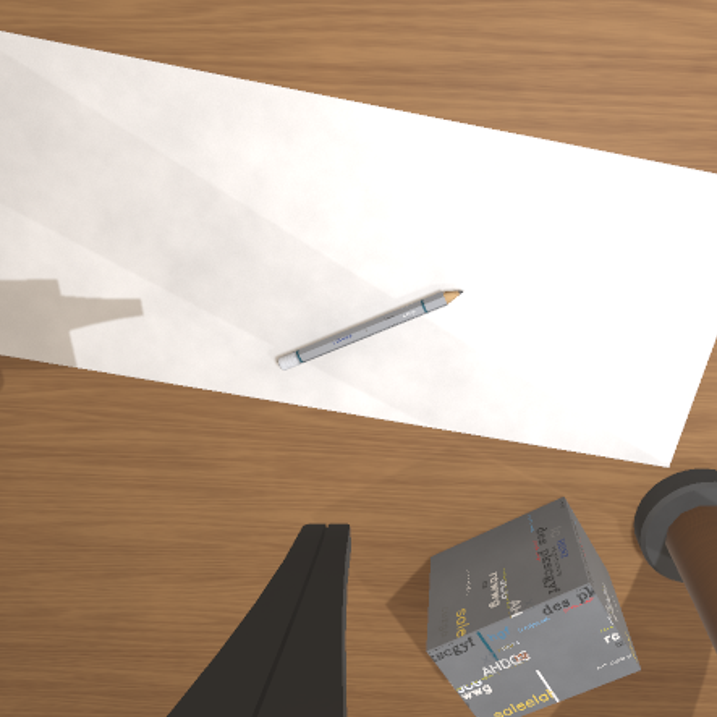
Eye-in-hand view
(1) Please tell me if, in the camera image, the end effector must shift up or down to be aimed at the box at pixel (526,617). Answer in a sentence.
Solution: Go down to aim at the box.
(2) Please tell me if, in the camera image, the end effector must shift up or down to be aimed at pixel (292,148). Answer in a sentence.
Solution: Go up to aim at pixel (292,148).
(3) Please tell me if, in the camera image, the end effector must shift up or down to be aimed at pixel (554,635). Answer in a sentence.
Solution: Go down to aim at pixel (554,635).
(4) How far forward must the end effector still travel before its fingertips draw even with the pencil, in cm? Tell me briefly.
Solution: Estimated 25.1 centimeters.
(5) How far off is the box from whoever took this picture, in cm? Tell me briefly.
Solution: Maybe 38.4 centimeters.
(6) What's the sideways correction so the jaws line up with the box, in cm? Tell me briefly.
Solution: Looks like 7.7 centimeters right.
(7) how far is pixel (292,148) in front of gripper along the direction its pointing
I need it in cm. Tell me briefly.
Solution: Around 25.6 centimeters forward.
